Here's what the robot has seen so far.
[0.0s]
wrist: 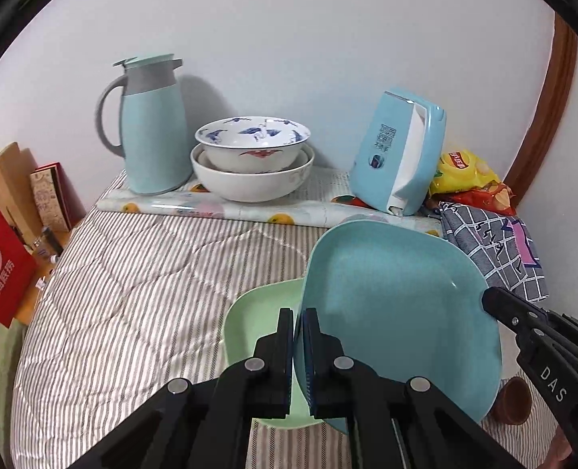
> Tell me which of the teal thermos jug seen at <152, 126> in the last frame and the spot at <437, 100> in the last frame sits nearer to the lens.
Between the spot at <437, 100> in the last frame and the teal thermos jug seen at <152, 126> in the last frame, the nearer to the camera turns out to be the teal thermos jug seen at <152, 126> in the last frame.
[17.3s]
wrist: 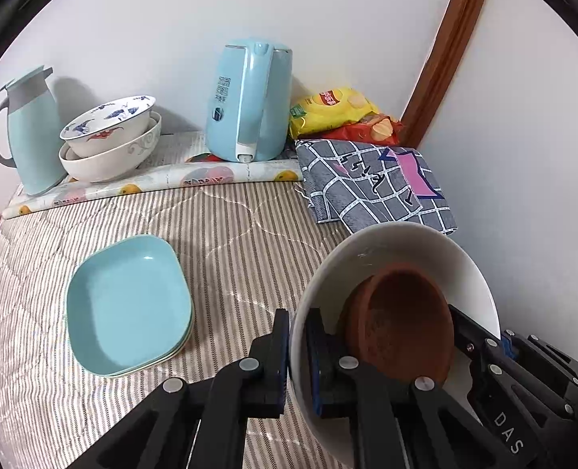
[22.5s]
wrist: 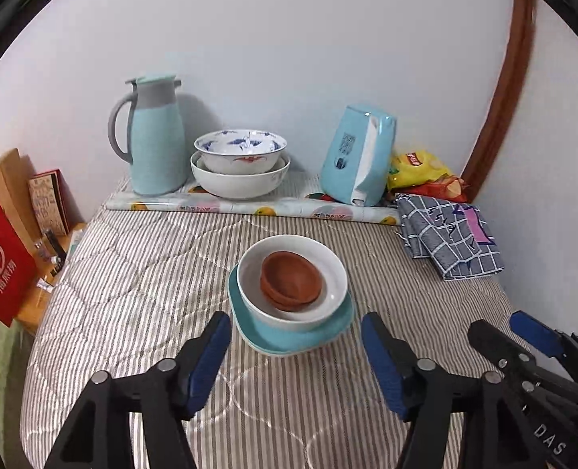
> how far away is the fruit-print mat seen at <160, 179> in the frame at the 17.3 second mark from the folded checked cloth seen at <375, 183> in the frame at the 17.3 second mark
Measured point to point, the folded checked cloth seen at <375, 183> in the frame at the 17.3 second mark and the fruit-print mat seen at <160, 179> in the frame at the 17.3 second mark are 33.3 centimeters apart.
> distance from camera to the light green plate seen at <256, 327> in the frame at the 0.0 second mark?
The distance from the camera to the light green plate seen at <256, 327> in the frame at the 0.0 second mark comes out to 23.9 centimeters.
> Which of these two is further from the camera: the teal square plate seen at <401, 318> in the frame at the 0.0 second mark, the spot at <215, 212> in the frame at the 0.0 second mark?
Looking at the teal square plate seen at <401, 318> in the frame at the 0.0 second mark and the spot at <215, 212> in the frame at the 0.0 second mark, the one further back is the spot at <215, 212> in the frame at the 0.0 second mark.
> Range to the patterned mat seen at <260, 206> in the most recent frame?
The photo places the patterned mat seen at <260, 206> in the most recent frame at a depth of 43.8 centimeters.
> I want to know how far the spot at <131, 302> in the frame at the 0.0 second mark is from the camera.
The estimated depth of the spot at <131, 302> in the frame at the 0.0 second mark from the camera is 24.9 centimeters.
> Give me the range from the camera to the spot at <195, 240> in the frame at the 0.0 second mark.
The spot at <195, 240> in the frame at the 0.0 second mark lies at roughly 32.8 centimeters from the camera.
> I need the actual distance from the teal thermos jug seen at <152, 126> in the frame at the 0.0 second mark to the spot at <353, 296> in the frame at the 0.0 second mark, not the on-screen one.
In the real scene, the teal thermos jug seen at <152, 126> in the frame at the 0.0 second mark and the spot at <353, 296> in the frame at the 0.0 second mark are separated by 36.7 centimeters, point to point.
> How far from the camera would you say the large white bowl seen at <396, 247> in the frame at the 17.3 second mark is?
The large white bowl seen at <396, 247> in the frame at the 17.3 second mark lies at roughly 12.7 centimeters from the camera.
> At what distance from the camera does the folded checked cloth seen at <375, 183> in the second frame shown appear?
Seen from the camera, the folded checked cloth seen at <375, 183> in the second frame shown lies at a depth of 37.4 centimeters.
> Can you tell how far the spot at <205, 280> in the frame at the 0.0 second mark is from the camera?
In camera coordinates, the spot at <205, 280> in the frame at the 0.0 second mark has a depth of 28.4 centimeters.
